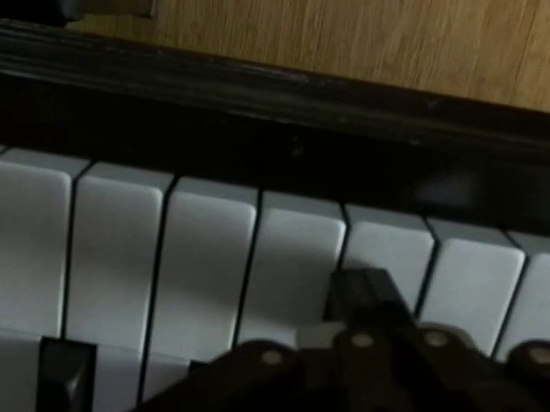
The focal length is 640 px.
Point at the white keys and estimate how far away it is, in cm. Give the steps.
Pixel: (113, 261)
Opposite edges: (69, 291), (149, 304)
Size in pixels = sqrt((149 - 69)**2 + (304 - 291)**2) = 81 px
Actual size ~ 2.2 cm
Depth = focal length * actual size / size in pixels = 640 * 2.2 / 81 = 17.4 cm
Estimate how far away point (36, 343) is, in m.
0.176
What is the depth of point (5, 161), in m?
0.161
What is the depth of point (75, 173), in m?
0.164
